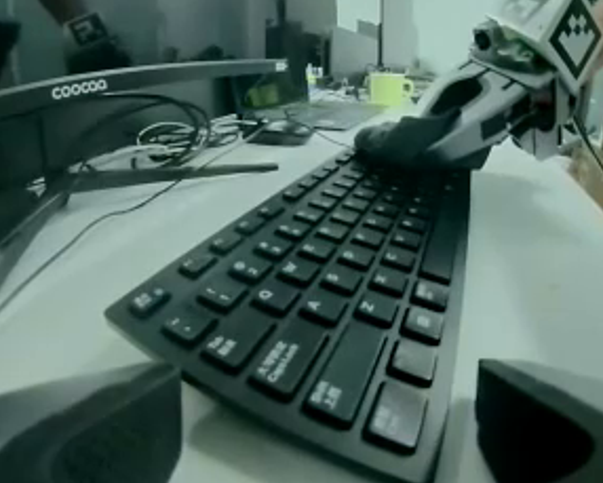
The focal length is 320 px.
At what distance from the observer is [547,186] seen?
0.27 meters

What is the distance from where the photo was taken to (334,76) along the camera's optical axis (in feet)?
2.90

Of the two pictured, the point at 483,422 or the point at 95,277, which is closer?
the point at 483,422

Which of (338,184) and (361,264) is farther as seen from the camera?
(338,184)

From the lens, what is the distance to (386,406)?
0.10m

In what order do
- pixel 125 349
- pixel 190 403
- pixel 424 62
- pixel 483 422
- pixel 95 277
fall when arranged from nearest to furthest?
1. pixel 483 422
2. pixel 190 403
3. pixel 125 349
4. pixel 95 277
5. pixel 424 62

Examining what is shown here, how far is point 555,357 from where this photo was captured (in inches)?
4.29

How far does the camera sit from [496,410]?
7.6 cm

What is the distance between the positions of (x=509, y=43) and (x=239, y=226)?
266 millimetres

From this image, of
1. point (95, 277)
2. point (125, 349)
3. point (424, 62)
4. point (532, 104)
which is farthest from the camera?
point (424, 62)

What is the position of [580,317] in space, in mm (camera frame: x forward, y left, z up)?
(124, -139, -42)

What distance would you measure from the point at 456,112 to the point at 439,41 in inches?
89.99

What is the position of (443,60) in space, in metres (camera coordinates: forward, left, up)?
(1.922, -1.008, 1.303)

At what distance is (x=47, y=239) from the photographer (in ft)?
0.69

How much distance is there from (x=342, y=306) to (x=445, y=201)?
4.68 inches

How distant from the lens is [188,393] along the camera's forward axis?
11.1 cm

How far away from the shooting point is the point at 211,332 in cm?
11.5

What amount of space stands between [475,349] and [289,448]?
84 millimetres

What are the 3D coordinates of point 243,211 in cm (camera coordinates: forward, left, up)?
(23.9, 4.4, 2.2)

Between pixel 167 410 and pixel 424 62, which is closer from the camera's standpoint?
pixel 167 410

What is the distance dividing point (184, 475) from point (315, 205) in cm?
13.1

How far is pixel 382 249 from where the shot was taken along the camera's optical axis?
14.4cm

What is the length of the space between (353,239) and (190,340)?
0.08m
